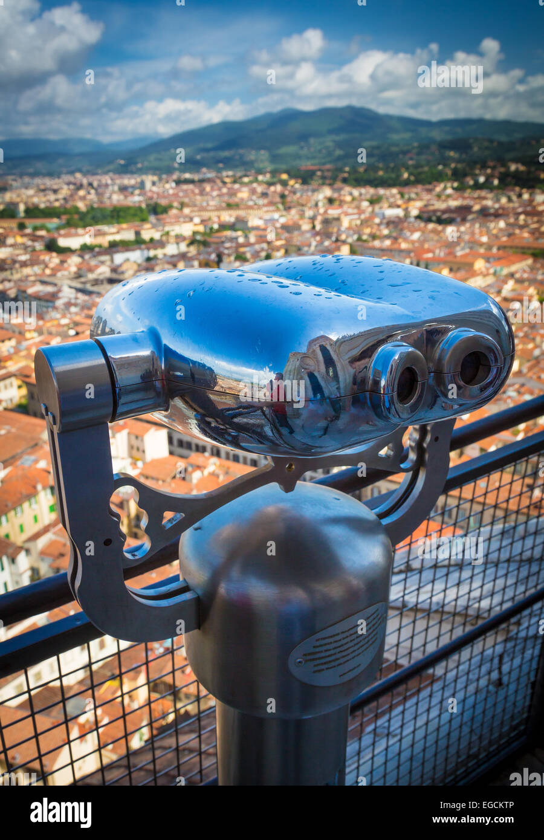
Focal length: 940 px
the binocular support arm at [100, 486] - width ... 386 mm
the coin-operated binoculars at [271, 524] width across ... 548 mm
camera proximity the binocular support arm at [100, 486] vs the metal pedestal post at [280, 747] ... the binocular support arm
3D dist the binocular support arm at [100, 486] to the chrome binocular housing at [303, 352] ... 238 mm
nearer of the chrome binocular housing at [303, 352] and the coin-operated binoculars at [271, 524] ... the chrome binocular housing
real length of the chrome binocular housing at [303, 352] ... 395 mm
